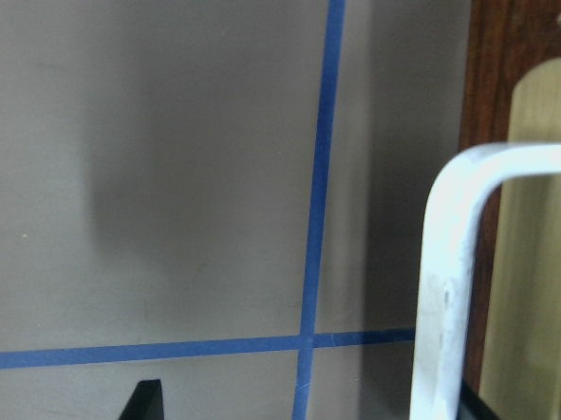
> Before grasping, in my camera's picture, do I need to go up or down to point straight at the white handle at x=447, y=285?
Up
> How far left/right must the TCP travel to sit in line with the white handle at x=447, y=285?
0.05 meters right
